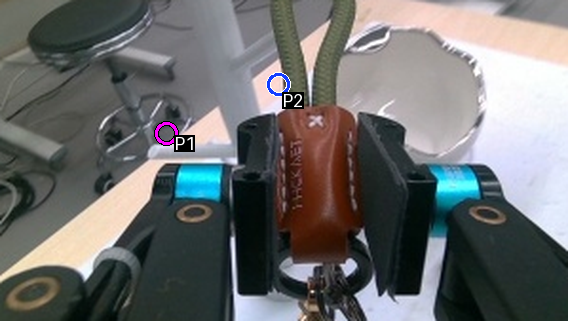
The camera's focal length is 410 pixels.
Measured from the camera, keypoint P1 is 56.1 in away.
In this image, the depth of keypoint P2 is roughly 19.7 in.
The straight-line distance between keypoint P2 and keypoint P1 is 39.7 in.
